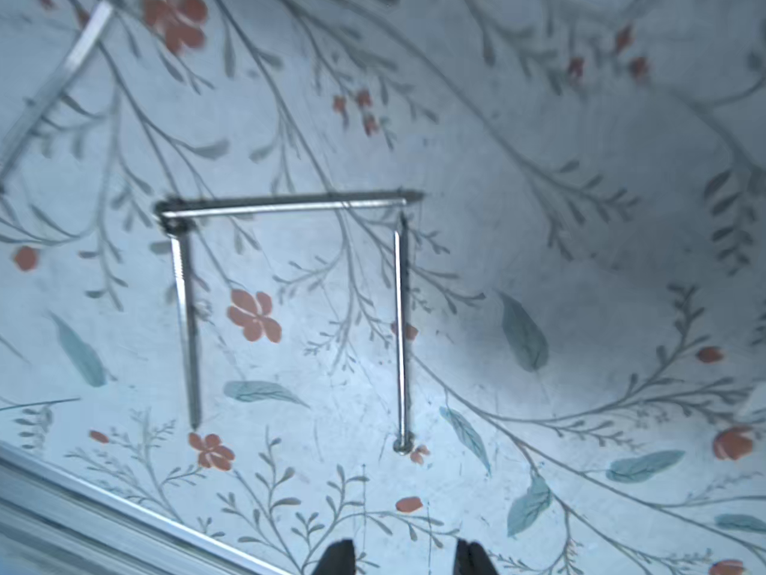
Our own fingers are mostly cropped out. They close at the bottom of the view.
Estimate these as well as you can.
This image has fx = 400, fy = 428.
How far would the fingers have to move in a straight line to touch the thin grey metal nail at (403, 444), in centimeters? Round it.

5 centimeters

